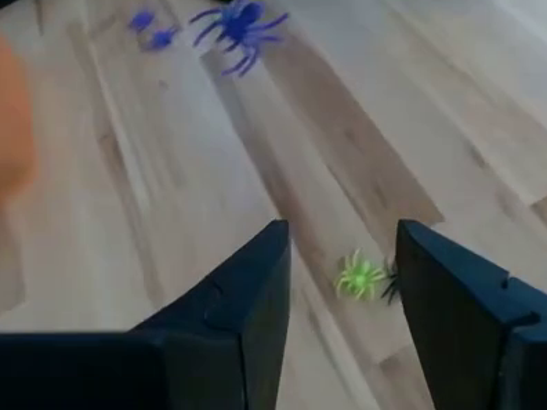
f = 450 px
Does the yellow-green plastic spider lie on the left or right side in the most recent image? right
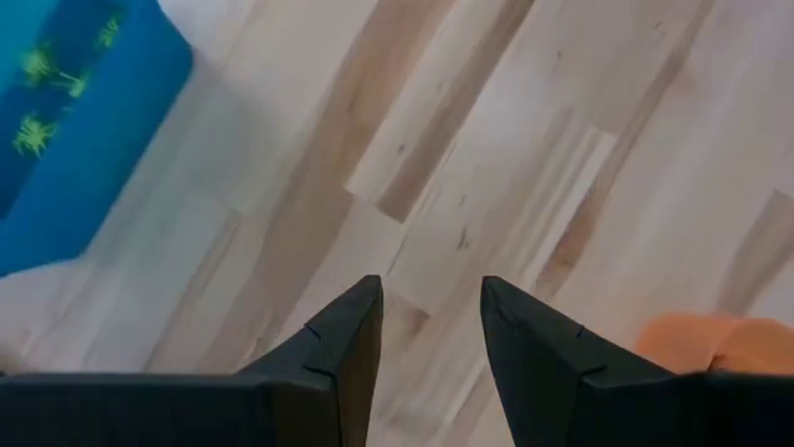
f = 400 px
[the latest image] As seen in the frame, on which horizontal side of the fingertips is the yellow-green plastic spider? left
